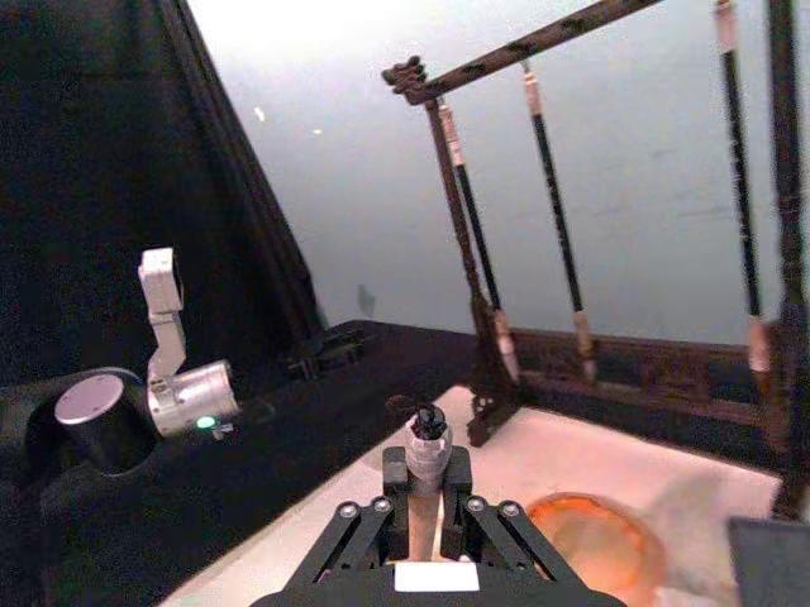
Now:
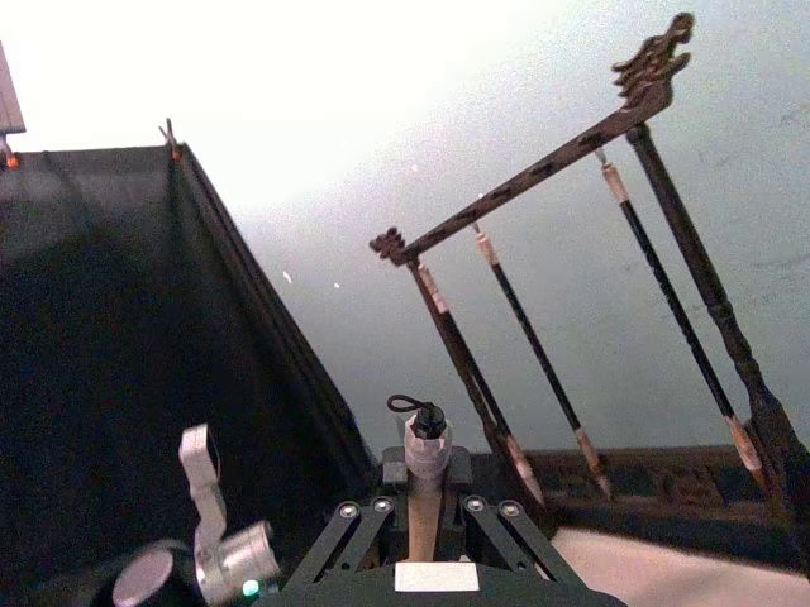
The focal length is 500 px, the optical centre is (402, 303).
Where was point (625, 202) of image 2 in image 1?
[729, 54]
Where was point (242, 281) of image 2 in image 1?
[205, 109]
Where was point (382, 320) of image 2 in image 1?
[363, 178]
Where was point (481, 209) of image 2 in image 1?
[539, 42]
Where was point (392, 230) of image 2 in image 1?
[415, 60]
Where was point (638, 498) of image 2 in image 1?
[619, 386]
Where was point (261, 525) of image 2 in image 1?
[221, 364]
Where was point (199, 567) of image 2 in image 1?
[152, 395]
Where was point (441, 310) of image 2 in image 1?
[455, 162]
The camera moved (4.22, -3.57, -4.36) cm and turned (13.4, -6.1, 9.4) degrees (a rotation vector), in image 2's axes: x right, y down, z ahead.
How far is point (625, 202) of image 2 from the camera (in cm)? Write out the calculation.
Match in image 1: (729, 54)
Lens distortion: small
Without the rotation = (729, 54) rotated by (-13.4, 6.1, -9.4) degrees = (737, 123)
Parallax in x = 737 - 625 = 112 px
Pixels from centre = 737 - 402 = 335 px
Depth = (focal length · move right - pixels from centre · move ahead) / parallax = (500 · 4.22 - 335 · (-4.36)) / 112 = (2110 - (-1460.6)) / 112 = 3570.6 / 112 = 31.9 cm
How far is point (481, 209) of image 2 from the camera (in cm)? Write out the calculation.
Match in image 1: (539, 42)
Lens distortion: small
Without the rotation = (539, 42) rotated by (-13.4, 6.1, -9.4) degrees = (549, 150)
Parallax in x = 549 - 481 = 68 px
Pixels from centre = 549 - 402 = 147 px
Depth = (focal length · move right - pixels from centre · move ahead) / parallax = (500 · 4.22 - 147 · (-4.36)) / 68 = (2110 - (-640.92)) / 68 = 2750.92 / 68 = 40.5 cm
